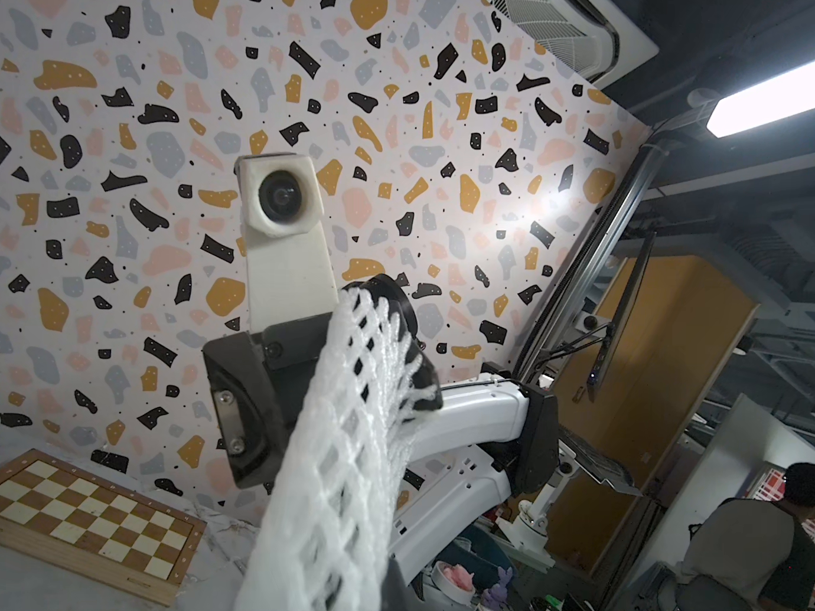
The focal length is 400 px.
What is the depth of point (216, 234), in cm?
63.8
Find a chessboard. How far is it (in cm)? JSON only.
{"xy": [43, 508], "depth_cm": 43.7}
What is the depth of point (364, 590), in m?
0.071
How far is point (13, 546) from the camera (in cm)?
41.0
